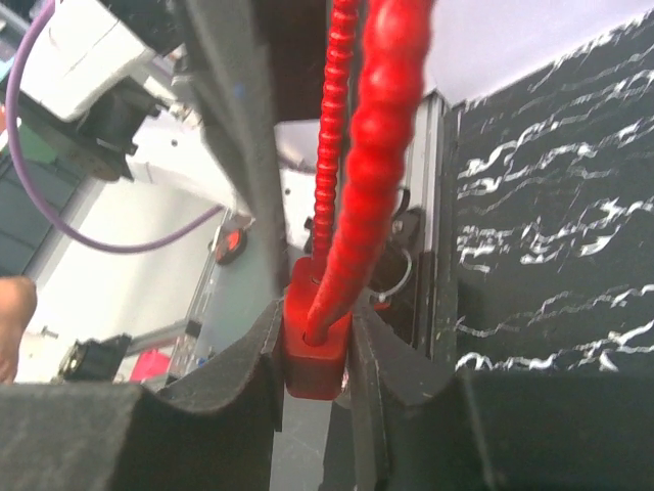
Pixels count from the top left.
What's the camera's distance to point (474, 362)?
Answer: 40.9 centimetres
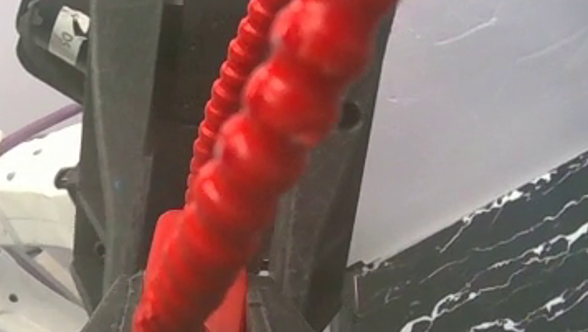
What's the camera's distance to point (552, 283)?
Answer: 61.1 centimetres
